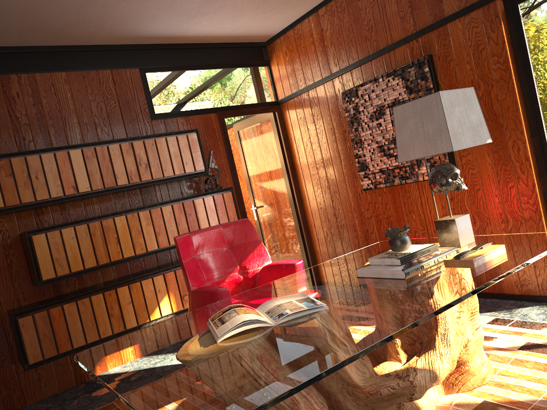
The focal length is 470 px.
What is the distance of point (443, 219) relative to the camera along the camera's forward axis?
2.33 metres

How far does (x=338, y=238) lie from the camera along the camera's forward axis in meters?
4.56

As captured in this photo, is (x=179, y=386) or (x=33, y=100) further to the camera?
(x=33, y=100)

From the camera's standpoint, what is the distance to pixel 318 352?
1.33m

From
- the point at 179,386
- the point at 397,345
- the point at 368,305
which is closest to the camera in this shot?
the point at 179,386

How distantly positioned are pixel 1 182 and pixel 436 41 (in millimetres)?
3103

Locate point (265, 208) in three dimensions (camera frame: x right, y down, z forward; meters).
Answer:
(-0.09, 0.04, 5.25)

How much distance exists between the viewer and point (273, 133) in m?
4.96

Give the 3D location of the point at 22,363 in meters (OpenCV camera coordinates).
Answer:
(-1.67, 1.06, 3.16)

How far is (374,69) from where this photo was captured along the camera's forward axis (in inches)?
149

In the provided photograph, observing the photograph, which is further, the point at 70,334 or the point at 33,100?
the point at 33,100

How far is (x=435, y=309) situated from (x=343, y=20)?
3099 mm

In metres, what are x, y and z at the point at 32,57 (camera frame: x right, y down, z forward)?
(-1.84, -1.13, 3.61)

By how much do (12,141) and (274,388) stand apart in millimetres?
3153

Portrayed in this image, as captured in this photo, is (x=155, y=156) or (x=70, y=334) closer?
(x=70, y=334)

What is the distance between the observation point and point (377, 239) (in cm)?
415

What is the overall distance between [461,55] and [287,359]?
2628mm

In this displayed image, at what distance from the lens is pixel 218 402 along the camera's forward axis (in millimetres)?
1155

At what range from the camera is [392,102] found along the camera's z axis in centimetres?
363

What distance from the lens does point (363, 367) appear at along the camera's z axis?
77.8 inches

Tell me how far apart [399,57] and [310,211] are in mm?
1823

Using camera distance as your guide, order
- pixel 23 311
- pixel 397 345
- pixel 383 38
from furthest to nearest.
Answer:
pixel 383 38 > pixel 23 311 > pixel 397 345

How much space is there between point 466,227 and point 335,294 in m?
0.82
